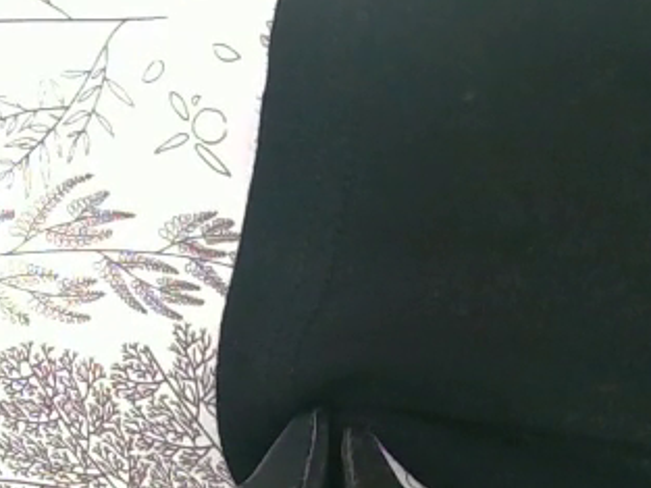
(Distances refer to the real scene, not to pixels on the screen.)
A straight line from the spot at pixel (360,86) to the spot at pixel (385,300) would be 4 centimetres long.
The spot at pixel (188,345) has a depth from the camera of 19 centimetres.
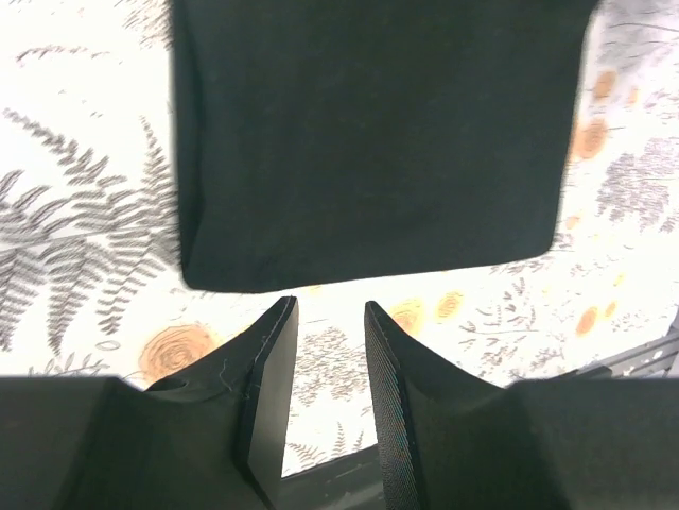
A straight line from the spot at pixel (175,150) to the spot at pixel (558,99) would be 24 centimetres long.
The spot at pixel (56,177) has a depth from the camera of 16 centimetres.
